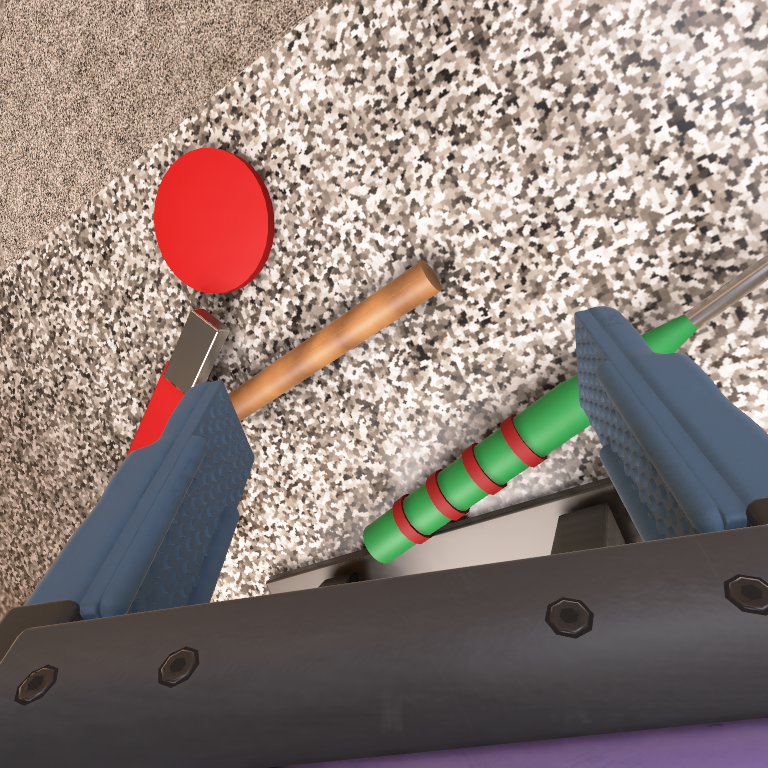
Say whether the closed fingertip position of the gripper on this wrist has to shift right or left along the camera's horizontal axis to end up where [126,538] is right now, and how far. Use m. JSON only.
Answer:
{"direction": "left", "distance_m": 0.052}

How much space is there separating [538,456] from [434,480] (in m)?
0.065

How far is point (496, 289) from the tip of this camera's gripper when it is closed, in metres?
0.201

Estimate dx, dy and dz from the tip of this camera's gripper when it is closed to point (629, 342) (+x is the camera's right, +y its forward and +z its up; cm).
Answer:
(4.9, -3.3, 1.1)

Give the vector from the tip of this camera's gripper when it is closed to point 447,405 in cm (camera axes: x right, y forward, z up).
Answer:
(3.6, 20.8, -1.2)

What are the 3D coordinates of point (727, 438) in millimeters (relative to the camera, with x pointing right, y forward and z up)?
(54, 88, -9)

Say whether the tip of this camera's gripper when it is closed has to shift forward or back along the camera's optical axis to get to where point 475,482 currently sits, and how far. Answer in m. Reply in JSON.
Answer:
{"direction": "forward", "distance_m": 0.167}

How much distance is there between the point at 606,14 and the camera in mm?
287

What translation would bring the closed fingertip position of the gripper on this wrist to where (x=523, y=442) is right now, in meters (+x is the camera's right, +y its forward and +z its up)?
(0.072, 0.152, -0.030)

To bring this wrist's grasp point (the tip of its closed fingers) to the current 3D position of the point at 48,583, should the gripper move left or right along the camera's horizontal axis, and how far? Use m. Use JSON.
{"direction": "left", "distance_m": 0.062}

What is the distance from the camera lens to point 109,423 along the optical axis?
48.2 centimetres

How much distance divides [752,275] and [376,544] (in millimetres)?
254

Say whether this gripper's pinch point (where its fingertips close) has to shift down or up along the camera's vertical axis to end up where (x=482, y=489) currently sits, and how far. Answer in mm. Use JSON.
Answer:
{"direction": "down", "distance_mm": 59}

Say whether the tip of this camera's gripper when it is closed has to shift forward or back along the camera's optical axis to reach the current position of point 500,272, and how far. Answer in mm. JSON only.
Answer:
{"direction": "forward", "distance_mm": 179}

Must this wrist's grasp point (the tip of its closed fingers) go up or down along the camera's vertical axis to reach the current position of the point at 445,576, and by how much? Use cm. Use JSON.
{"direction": "down", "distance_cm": 2.1}

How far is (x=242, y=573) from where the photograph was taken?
45.7 cm

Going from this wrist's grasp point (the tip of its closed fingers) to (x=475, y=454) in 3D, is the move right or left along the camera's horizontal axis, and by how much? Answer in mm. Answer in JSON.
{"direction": "right", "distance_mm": 49}

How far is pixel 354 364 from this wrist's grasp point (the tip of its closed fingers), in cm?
22.9

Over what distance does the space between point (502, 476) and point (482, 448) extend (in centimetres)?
1.9

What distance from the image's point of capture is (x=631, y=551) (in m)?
0.062
